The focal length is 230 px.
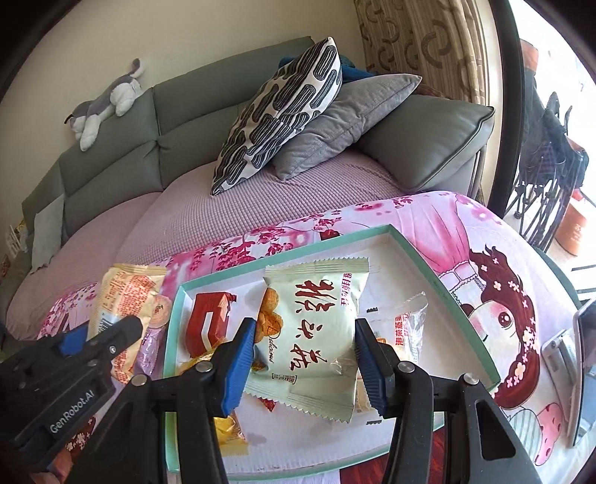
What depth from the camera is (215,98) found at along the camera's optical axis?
28.58 inches

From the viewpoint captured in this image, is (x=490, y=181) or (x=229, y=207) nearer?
(x=229, y=207)

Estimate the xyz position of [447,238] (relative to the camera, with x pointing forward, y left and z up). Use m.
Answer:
(0.279, -0.208, 0.035)

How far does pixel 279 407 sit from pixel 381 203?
13.34 inches

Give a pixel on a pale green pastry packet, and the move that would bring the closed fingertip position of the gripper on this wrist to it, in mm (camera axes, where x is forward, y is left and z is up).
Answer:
(317, 335), offset (-22, -6, 1)

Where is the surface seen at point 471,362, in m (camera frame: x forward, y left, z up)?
(0.152, -0.154, -0.091)

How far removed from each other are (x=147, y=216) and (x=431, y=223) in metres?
0.693

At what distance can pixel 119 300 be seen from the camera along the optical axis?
0.404 feet

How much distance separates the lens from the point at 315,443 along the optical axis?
14.5cm

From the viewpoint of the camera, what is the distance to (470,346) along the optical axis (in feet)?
0.523

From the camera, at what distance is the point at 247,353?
0.098 m

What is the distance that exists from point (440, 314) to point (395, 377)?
6.49 inches

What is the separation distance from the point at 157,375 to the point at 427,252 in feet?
1.220

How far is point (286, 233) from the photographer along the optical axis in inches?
13.61

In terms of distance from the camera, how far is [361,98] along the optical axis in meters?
0.395

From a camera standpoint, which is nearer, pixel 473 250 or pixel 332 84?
pixel 473 250

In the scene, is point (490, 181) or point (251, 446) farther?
point (490, 181)

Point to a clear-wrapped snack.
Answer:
[406,331]

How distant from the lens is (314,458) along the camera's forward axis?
13.5cm
